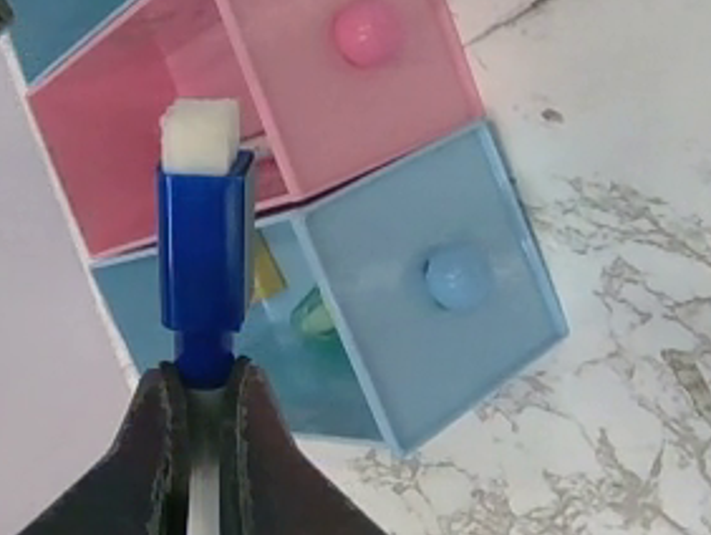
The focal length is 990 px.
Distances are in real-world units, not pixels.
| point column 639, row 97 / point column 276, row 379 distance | 8.1 inches |
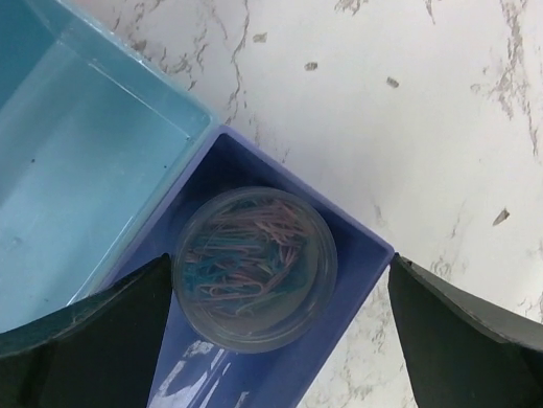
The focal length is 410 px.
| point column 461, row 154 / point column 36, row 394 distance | 8.8 inches |
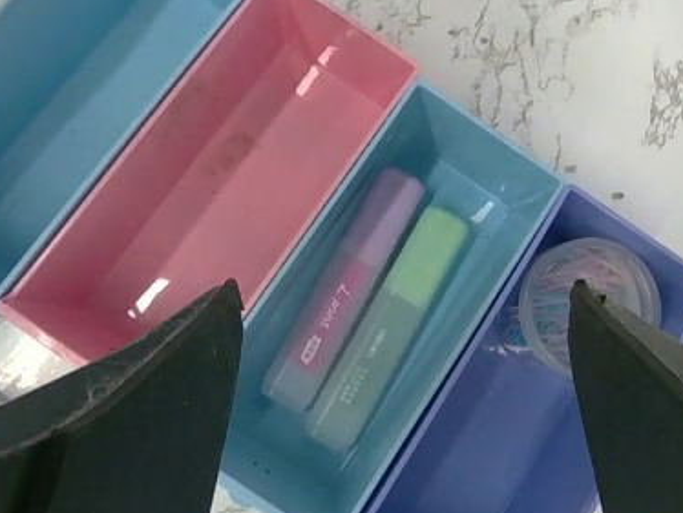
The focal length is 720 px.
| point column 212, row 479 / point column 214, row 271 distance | 8.3 inches |
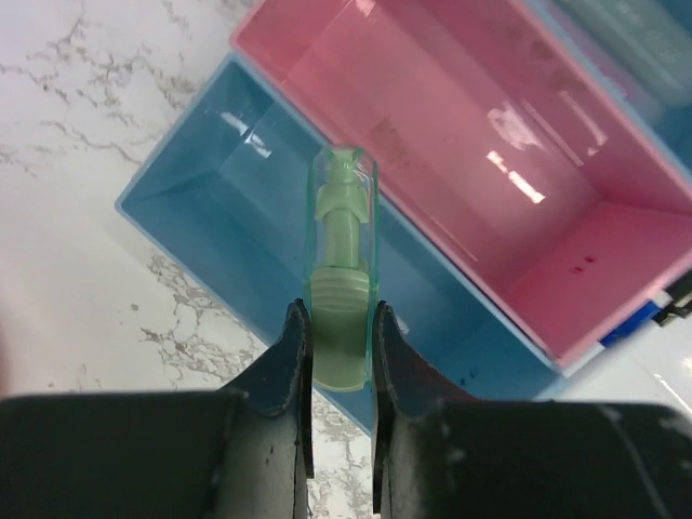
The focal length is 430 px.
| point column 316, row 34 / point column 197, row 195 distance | 3.8 inches |
